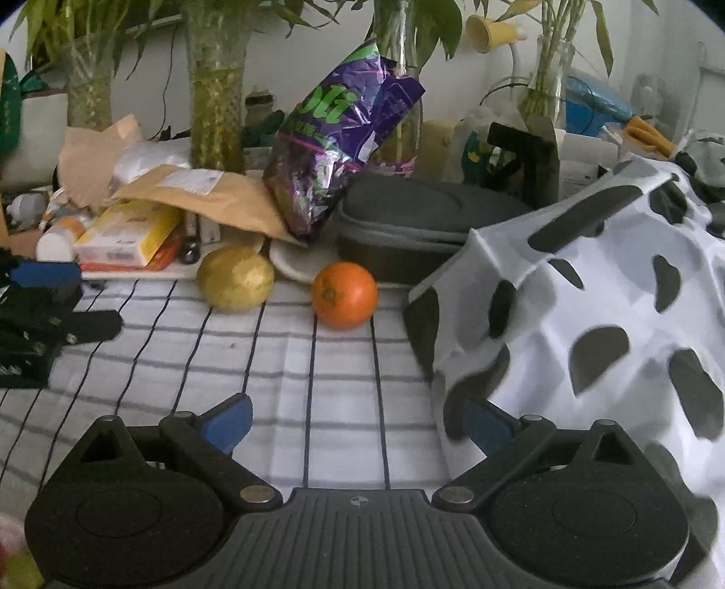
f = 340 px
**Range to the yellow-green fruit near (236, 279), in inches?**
~9.7 in.

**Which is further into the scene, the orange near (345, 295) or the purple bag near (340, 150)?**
The purple bag.

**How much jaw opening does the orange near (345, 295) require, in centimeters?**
~5.0 cm.

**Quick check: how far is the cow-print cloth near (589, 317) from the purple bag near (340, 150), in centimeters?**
~26.1 cm.

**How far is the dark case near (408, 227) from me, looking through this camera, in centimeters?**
~25.6 cm.

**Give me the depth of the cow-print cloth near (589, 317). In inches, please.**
~6.8 in.

